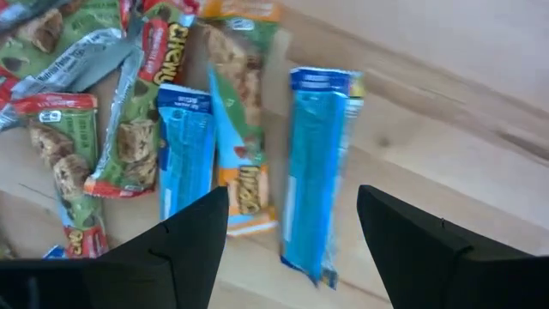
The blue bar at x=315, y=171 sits 0.045 m from the gripper's fingertips.
